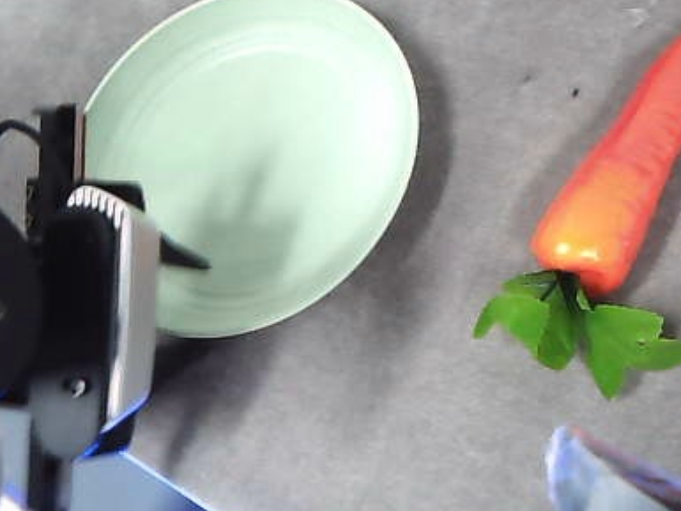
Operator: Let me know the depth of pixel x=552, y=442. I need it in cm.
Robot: 33.8
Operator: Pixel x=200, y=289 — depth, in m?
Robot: 0.414
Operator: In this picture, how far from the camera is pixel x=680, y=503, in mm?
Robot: 108
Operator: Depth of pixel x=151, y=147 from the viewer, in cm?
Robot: 45.7
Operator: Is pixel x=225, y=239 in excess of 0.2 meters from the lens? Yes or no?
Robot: yes
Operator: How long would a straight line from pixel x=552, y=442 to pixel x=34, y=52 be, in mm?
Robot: 400
